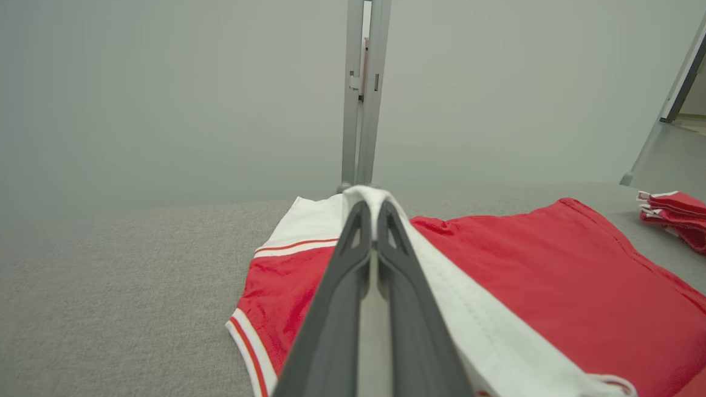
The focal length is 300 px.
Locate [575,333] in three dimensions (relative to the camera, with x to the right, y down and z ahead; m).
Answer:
(0.178, 0.108, 0.226)

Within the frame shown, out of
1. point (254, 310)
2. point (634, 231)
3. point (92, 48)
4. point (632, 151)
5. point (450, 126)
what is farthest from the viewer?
point (632, 151)

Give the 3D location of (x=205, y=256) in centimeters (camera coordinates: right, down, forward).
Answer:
(-14.3, 5.6, 29.0)

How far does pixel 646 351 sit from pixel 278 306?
0.951 ft

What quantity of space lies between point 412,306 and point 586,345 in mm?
244

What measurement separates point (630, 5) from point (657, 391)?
92.5 centimetres

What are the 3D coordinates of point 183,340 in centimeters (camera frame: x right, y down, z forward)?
(-12.0, 10.1, 21.1)

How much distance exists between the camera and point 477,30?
62.4 cm

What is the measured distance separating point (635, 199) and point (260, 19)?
0.75 meters

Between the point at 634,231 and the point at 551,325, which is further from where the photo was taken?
the point at 634,231

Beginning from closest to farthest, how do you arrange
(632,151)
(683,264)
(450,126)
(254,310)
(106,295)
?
(254,310)
(106,295)
(683,264)
(450,126)
(632,151)

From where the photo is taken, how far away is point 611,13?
0.67m

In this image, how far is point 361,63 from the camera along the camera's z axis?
617 mm

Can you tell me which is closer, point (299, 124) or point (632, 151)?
point (299, 124)

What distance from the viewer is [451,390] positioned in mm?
51

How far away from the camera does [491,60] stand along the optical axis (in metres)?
0.66

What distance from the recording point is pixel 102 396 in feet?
0.58

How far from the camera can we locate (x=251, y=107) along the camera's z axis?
2.015 feet

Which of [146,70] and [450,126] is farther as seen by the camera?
[450,126]

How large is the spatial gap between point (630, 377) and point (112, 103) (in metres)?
0.81

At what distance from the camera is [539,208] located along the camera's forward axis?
15.68 inches

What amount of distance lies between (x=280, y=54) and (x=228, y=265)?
1.500 ft

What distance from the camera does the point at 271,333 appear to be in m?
0.21
